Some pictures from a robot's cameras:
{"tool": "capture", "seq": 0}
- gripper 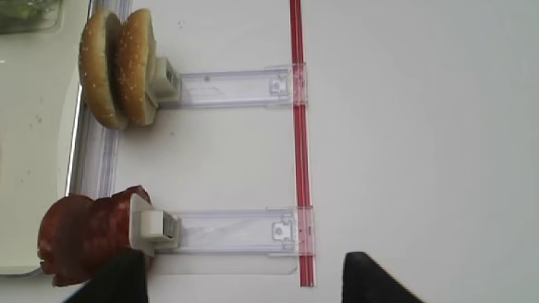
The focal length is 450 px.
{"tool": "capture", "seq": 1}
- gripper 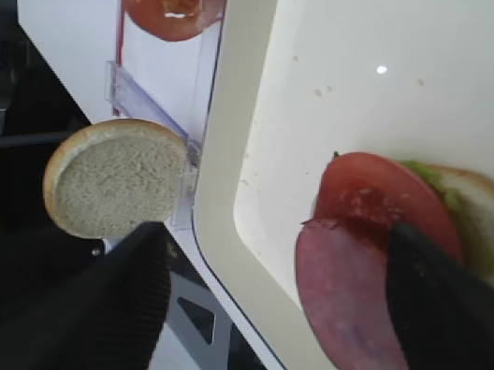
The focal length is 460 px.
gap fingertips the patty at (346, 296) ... 0.048 meters
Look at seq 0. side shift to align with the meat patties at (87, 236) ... 0.107 meters left
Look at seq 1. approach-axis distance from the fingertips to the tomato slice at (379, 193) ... 0.035 meters
